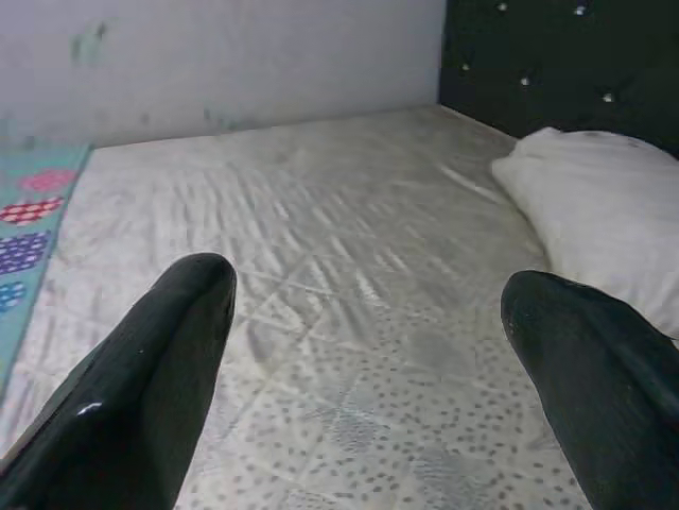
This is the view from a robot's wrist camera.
Question: distance camera the surface at (580, 388)
A rough figure will do.
Answer: approximately 76 mm

Question: For the surface at (224, 234) and the surface at (619, 405), which is farther from the camera?
Answer: the surface at (224, 234)

Question: Could you tell me how far apart the surface at (619, 405) and the surface at (224, 234) really are? A rough figure will do.
Answer: approximately 853 mm

Question: What's the z-distance of the surface at (598, 432) from the camera? A rough figure will do.
Answer: approximately 72 mm

Question: The surface at (297, 157) and the surface at (141, 230): which is further from the camera?
Answer: the surface at (297, 157)

Question: Estimate the camera's range to the surface at (203, 271). A rough figure will do.
Answer: approximately 90 mm

Question: need distance the surface at (297, 157) to the surface at (141, 230)
A rough figure will do.
Answer: approximately 488 mm

